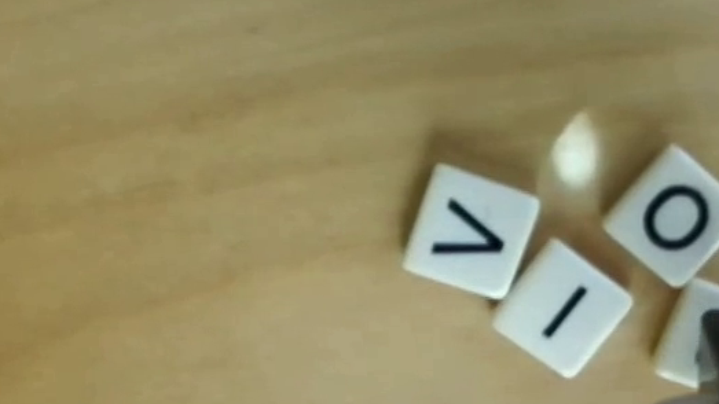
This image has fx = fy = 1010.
**Please report the distance between the lens and the white letter tile at pixel (679, 341).**
Estimated at 16.9 centimetres.

**Please report the distance between the lens and the spot at (568, 241).**
Estimated at 17.0 centimetres.

**Please report the distance between the lens and the spot at (688, 183).**
Estimated at 16.2 centimetres.

**Please report the distance between the lens and the spot at (264, 334).**
Estimated at 17.7 centimetres.

**Please report the distance between the lens and the spot at (485, 363).**
Estimated at 17.5 centimetres.

**Please report the distance between the lens and the spot at (395, 333).**
Estimated at 17.5 centimetres.

